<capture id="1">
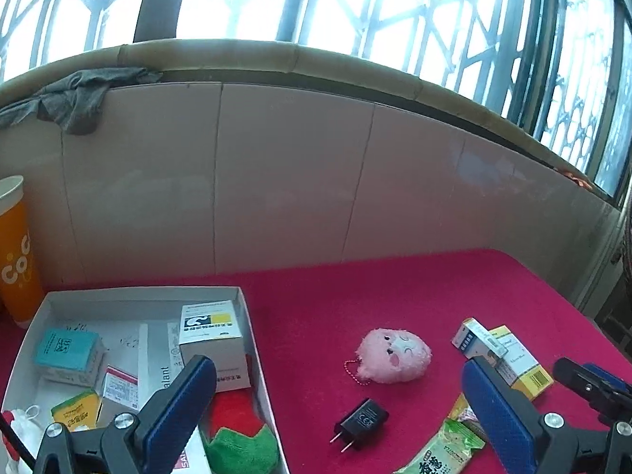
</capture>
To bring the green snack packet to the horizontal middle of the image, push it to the left.
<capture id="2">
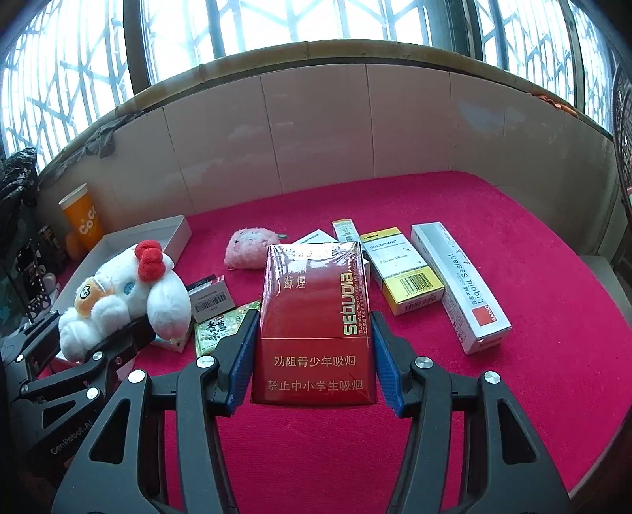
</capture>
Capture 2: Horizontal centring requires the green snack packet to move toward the right.
